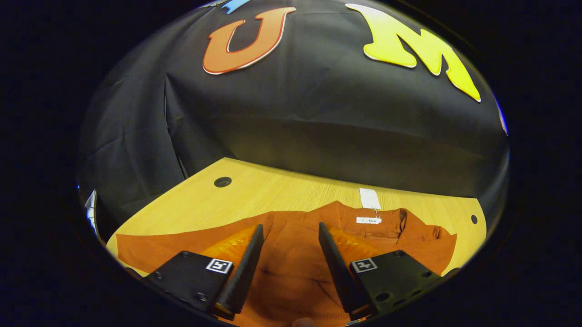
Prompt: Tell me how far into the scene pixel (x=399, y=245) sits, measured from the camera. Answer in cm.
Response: I'd estimate 17.1cm.

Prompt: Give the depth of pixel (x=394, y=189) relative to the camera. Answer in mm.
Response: 338mm from the camera.

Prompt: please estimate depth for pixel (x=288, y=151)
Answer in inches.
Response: Approximately 15.1in.

